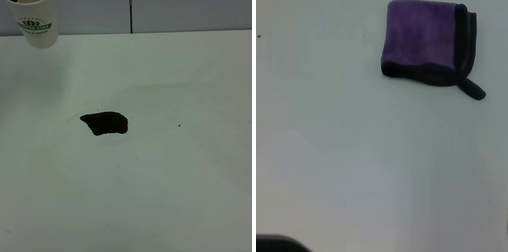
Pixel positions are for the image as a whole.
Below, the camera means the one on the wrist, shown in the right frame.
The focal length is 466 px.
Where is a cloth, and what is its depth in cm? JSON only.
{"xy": [426, 42], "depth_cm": 56.6}
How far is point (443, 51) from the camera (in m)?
0.560
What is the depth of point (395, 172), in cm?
49.6
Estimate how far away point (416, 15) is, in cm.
58.6
